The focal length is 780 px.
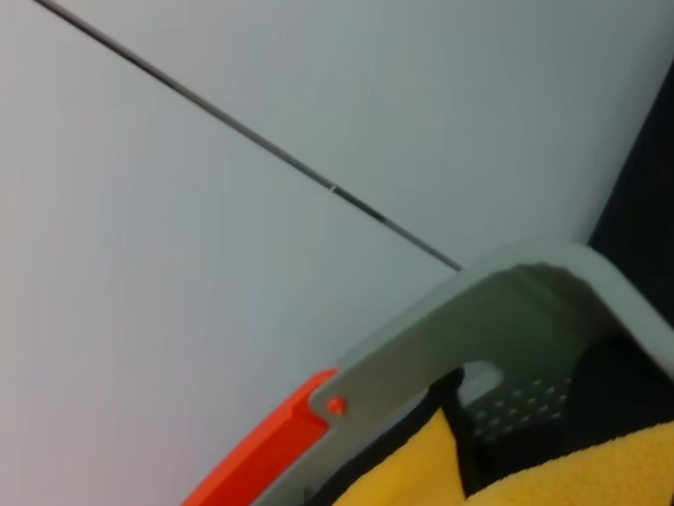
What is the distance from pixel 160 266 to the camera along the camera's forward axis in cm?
45.3

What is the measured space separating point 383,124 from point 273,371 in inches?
6.80

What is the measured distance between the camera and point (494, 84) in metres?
0.524

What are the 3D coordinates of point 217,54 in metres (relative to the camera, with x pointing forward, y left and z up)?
(0.443, 0.068, 0.113)

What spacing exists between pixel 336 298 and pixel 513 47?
0.676 feet

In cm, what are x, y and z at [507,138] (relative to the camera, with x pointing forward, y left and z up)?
(53.6, -11.7, 7.9)

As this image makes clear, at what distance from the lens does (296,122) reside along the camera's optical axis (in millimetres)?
470

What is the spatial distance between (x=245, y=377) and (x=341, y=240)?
106 mm

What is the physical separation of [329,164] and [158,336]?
14.8 centimetres

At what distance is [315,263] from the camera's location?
19.51 inches

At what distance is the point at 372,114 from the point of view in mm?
490

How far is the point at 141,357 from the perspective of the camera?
1.507 ft

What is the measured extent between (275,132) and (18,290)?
0.555 ft

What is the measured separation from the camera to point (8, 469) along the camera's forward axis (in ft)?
1.444

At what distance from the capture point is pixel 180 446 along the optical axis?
481mm

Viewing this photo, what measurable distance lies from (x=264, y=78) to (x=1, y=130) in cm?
14.6

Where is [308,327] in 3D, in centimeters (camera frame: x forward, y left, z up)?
(50.3, 1.9, -4.8)

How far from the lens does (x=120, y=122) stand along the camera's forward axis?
1.404 feet
